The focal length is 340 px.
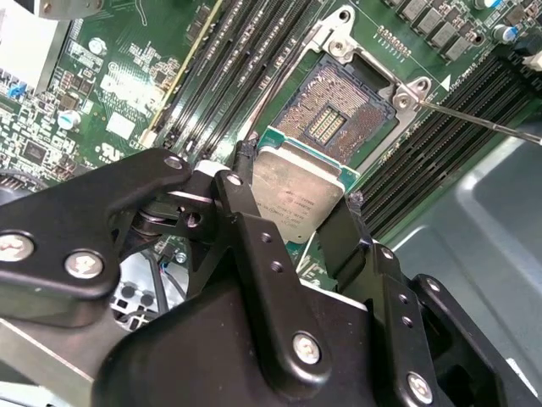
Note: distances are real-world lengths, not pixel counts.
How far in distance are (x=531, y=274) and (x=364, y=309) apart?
0.107m

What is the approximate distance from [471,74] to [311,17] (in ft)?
0.295

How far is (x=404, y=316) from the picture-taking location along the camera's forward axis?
0.286 feet

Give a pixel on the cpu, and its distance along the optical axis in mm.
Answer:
[292, 205], 153 mm

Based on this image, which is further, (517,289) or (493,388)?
(517,289)

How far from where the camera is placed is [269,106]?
7.18 inches

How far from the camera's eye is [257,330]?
6.6 cm

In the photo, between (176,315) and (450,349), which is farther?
(450,349)

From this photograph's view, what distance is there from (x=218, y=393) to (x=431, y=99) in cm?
18.3

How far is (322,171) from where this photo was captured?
0.147 m

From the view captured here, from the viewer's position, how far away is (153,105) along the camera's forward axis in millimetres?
184

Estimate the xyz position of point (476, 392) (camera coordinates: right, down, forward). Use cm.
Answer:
(5.5, 5.1, 8.8)

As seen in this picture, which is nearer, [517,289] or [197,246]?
[197,246]

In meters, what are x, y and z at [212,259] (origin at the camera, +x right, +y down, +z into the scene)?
(-0.017, 0.017, 0.099)

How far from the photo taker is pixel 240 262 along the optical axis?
82 millimetres

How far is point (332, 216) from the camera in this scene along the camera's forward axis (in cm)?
15.4

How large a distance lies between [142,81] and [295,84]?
8.1cm

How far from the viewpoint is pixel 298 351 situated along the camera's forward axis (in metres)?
0.061
